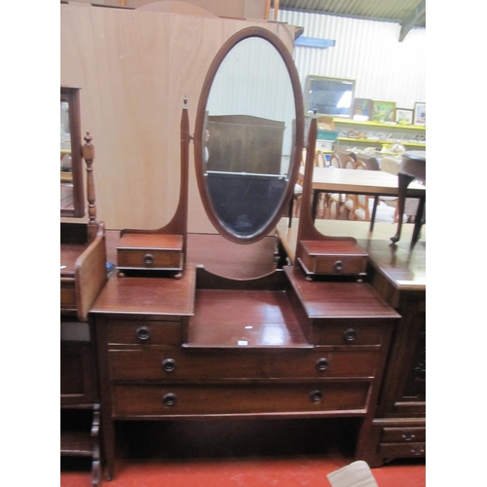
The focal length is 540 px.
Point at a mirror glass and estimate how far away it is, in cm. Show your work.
Location: (247, 138)
Edge pixels: (240, 240), (255, 37)
Span in the image = sqrt((255 - 240)**2 + (240 - 37)**2) = 204 px
Actual span ~ 75.0 cm
Distance = focal length * actual span / span in the image = 540 * 75.0 / 204 = 198.5 cm
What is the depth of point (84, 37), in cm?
217.6
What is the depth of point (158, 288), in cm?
185.1
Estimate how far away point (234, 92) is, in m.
1.940
